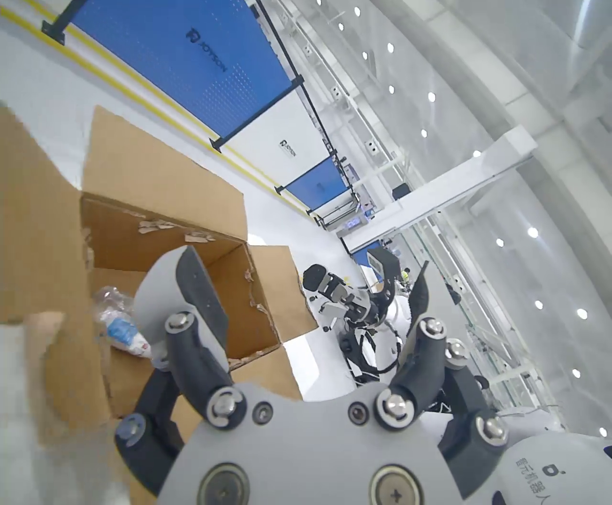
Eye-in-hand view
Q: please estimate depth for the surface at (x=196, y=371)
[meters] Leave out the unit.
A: 0.06
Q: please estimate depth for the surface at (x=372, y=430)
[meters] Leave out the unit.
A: 0.05
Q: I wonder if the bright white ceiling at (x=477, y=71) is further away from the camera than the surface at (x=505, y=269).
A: no
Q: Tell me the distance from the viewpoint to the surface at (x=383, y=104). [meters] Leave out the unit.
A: 6.40
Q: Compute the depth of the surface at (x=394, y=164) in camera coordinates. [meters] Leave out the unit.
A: 6.33
